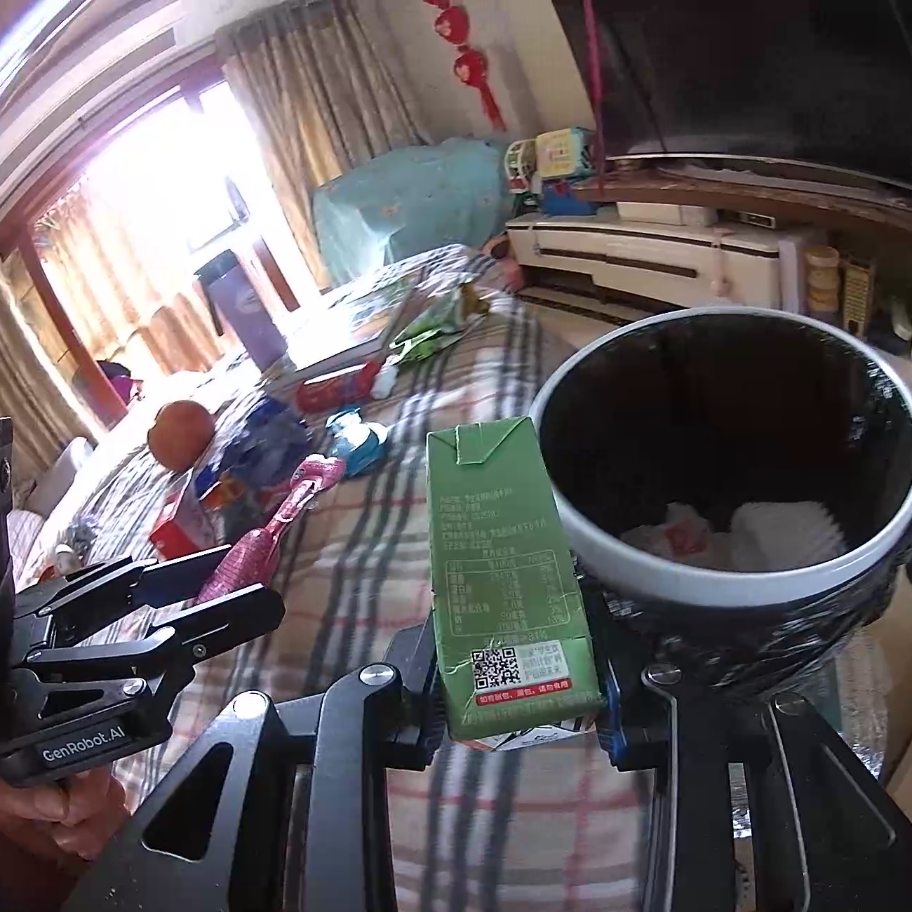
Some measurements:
Input: Guess how far the black liner located at column 752, row 641 is from the lens. In cm, please.
Output: approx. 13.4 centimetres
Input: Guess how far the green rectangular milk carton located at column 507, row 562 is from the lens. In cm, please.
Output: approx. 9.9 centimetres
Input: How about the green rectangular milk carton located at column 507, row 562, does it exceed 2 centimetres across? Reply YES or NO.
Output: YES
